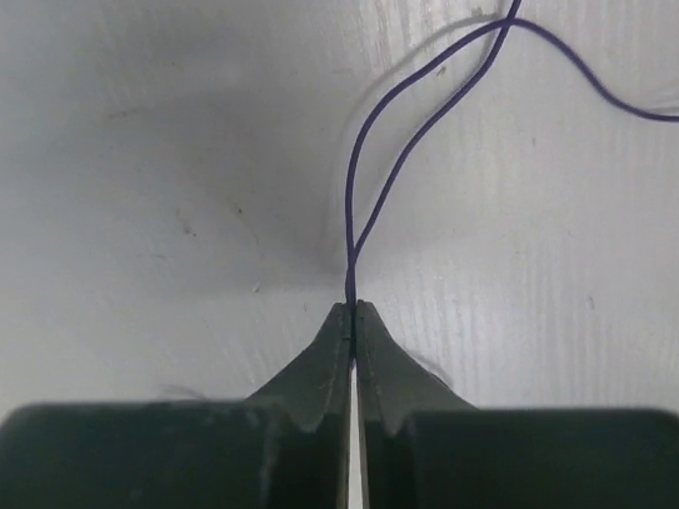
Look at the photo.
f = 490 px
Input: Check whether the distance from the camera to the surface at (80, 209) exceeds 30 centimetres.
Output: no
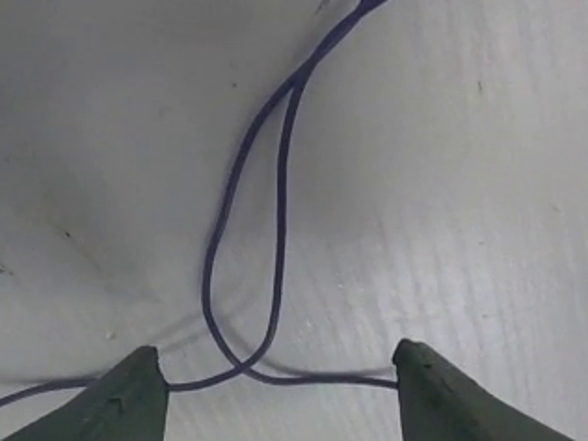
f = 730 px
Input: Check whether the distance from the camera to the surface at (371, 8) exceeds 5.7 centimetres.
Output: yes
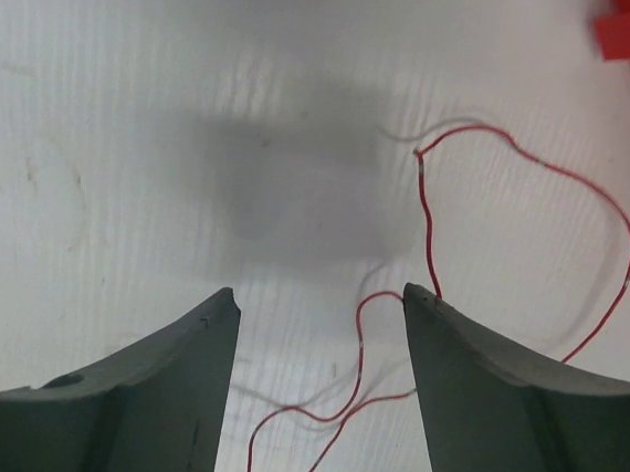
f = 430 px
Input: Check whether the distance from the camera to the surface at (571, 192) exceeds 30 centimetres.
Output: no
